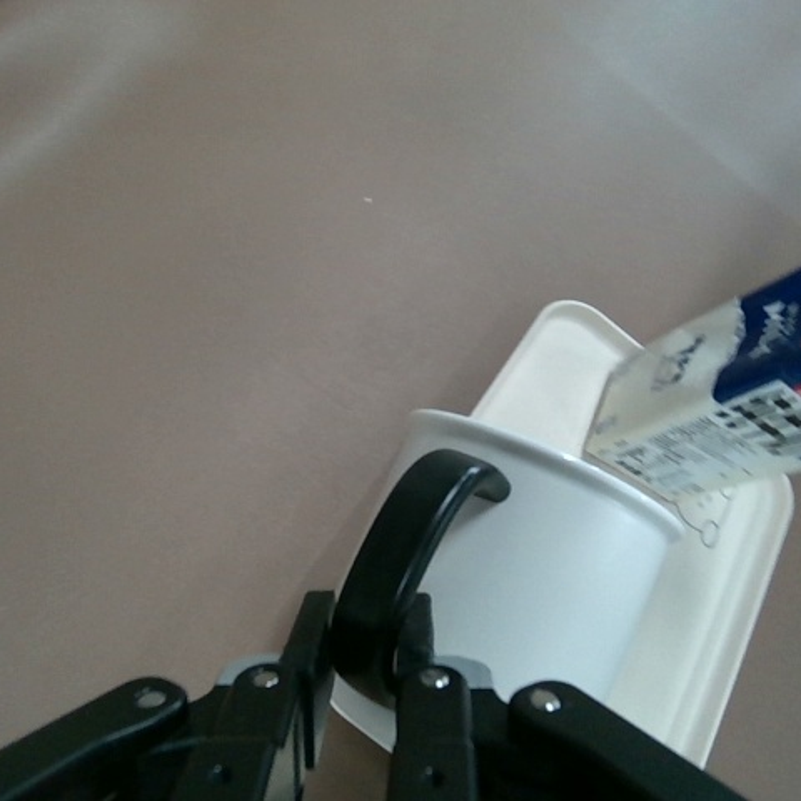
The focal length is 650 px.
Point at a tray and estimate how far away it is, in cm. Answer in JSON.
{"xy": [735, 626], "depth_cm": 40.9}
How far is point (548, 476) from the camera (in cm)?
17.0
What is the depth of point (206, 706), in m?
0.117
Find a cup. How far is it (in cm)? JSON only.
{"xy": [551, 568], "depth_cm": 16.5}
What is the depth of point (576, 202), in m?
0.500
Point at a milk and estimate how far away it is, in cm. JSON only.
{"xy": [776, 387], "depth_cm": 29.1}
